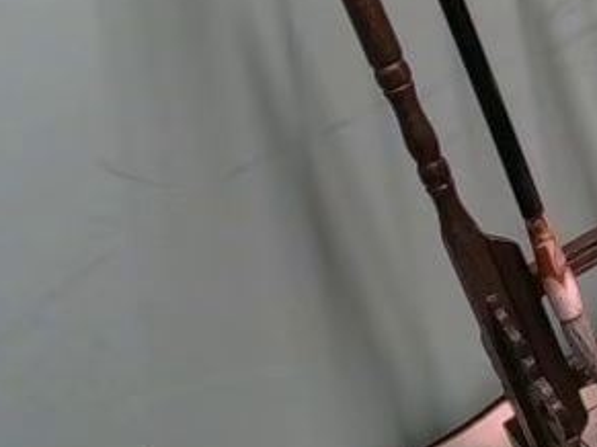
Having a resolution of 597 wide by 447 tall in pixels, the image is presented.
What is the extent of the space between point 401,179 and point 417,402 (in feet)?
0.368

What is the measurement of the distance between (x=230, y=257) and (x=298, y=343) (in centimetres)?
5.3

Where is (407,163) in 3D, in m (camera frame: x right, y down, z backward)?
(0.051, -0.028, -0.378)

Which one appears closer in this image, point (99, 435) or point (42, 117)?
point (42, 117)

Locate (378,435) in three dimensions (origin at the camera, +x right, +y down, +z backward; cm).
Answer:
(4.0, 10.2, -40.9)

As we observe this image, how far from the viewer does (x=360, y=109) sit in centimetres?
36.6

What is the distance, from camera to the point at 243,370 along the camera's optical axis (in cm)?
38.9

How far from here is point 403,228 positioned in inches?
15.18

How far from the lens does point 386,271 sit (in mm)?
390

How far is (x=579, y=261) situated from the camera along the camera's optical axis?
299 millimetres

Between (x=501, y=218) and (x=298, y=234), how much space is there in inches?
3.95

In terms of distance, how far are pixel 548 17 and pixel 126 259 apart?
0.732ft

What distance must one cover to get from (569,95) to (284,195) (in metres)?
0.149

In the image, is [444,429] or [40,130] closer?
[40,130]

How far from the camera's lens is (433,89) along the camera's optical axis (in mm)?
370

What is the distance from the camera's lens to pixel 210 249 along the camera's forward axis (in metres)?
0.370

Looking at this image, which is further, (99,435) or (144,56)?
(99,435)

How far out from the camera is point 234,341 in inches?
15.12

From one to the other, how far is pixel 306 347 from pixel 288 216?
0.064m

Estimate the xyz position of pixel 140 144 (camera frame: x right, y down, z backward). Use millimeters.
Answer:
(-66, -34, -352)

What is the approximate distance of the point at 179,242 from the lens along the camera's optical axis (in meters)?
0.367
